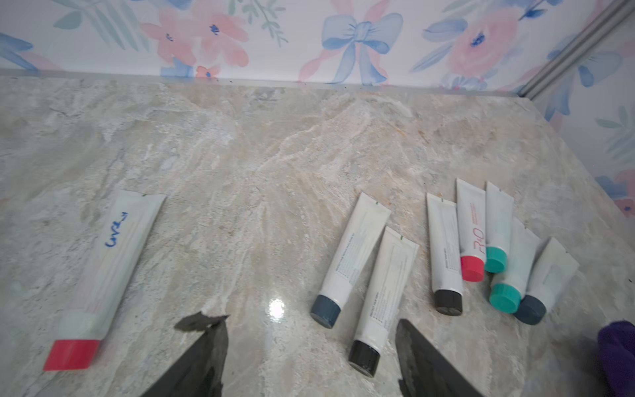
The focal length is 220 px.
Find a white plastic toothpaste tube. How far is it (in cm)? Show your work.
Position in the image: (89, 313)
Endpoints: (82, 273), (124, 291)
Size in the image = sqrt((124 - 82)^2 + (291 - 273)^2) = 46 px
Physical size: about 4.2 cm
Depth = focal length * physical size / size in the image = 220 * 4.2 / 46 = 20.1 cm
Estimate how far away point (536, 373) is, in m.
0.247
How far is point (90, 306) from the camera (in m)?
0.193
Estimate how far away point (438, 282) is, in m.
0.258
